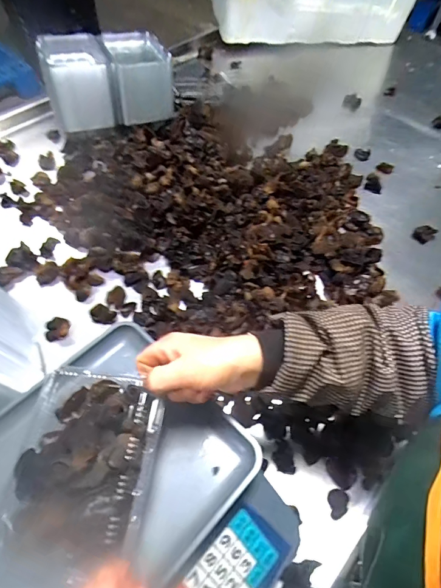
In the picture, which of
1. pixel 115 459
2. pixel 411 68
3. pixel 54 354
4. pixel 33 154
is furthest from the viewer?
pixel 411 68

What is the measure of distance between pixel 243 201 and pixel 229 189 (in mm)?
37

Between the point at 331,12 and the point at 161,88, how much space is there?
357mm

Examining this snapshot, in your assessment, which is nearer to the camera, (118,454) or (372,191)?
(118,454)

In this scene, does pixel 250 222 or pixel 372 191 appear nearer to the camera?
pixel 250 222

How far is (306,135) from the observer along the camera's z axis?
0.986 meters

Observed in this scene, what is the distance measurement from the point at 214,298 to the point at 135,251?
17.9cm

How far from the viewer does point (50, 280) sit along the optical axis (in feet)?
2.083

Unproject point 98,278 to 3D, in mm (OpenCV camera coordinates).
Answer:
(-218, -28, 653)

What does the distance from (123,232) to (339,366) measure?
0.479 meters

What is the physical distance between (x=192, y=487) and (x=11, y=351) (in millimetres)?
284

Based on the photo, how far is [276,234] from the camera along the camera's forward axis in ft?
2.120

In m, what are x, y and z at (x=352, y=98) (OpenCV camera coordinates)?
(0.324, -0.479, 0.898)

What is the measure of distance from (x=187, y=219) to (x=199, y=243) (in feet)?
0.158

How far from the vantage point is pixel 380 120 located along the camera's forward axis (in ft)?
3.011

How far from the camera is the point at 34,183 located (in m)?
0.749

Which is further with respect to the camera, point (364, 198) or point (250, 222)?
point (364, 198)

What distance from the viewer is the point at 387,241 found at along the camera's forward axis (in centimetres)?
71.3

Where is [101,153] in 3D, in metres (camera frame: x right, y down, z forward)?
(-0.254, -0.299, 0.779)

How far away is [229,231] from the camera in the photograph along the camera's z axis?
666 millimetres

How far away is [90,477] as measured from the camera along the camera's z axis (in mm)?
327

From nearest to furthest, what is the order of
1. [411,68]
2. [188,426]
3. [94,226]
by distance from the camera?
[188,426] → [94,226] → [411,68]

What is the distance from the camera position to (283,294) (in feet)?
2.072
